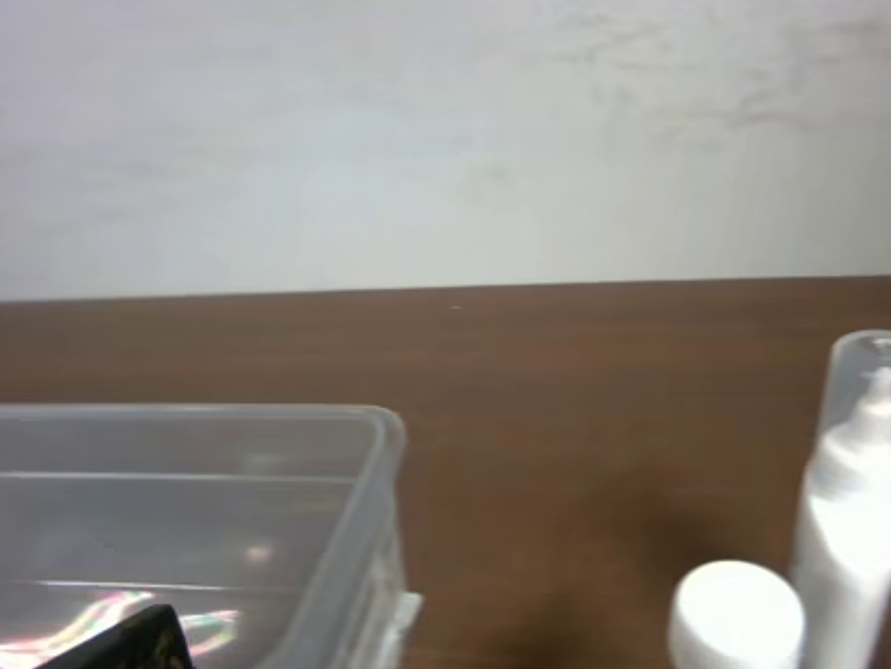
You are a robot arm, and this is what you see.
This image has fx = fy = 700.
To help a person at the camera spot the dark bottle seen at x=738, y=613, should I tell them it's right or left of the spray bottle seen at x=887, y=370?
left

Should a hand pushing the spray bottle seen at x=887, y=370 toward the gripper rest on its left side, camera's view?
no

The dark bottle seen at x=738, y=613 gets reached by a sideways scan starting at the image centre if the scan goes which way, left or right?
right

